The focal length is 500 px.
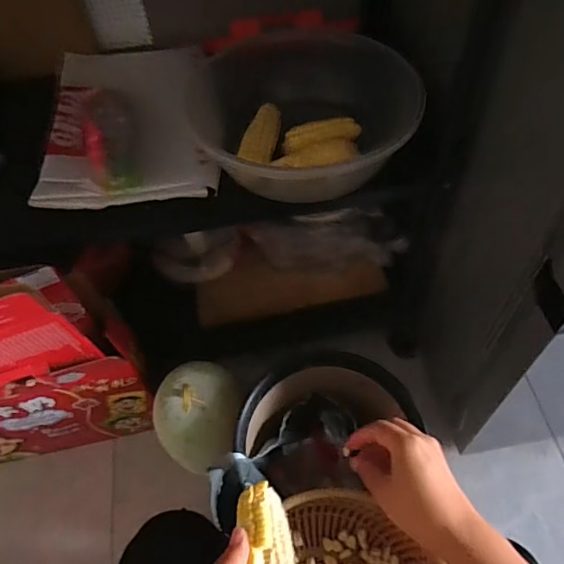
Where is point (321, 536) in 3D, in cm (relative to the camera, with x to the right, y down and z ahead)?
(3.7, 24.0, 47.5)

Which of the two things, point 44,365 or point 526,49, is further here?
point 44,365

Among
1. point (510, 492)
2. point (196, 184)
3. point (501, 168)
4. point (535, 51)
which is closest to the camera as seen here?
point (535, 51)

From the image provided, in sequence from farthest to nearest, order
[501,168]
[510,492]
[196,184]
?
[510,492], [196,184], [501,168]

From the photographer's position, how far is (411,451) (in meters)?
0.395

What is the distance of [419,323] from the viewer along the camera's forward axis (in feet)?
3.140

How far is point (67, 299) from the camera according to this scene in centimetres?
67.8

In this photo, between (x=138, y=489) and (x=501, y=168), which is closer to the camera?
(x=501, y=168)

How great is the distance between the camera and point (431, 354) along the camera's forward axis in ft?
3.100

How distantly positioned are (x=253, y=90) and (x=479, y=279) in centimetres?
42.0

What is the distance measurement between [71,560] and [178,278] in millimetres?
529

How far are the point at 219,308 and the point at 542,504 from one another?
65.5cm

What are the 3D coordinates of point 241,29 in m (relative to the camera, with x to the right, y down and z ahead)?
(-0.068, -0.427, 0.854)

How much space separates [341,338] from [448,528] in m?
0.669

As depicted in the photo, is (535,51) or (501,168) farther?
(501,168)

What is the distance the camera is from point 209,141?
0.696 m

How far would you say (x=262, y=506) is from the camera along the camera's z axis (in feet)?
1.235

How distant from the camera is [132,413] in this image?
0.863 meters

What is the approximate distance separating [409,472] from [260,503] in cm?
11.6

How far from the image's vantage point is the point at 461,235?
2.408 ft

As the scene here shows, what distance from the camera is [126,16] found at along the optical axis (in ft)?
2.709

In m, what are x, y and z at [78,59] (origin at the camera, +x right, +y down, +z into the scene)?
(-0.319, -0.350, 0.790)

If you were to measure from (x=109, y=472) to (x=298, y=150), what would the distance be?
2.207ft
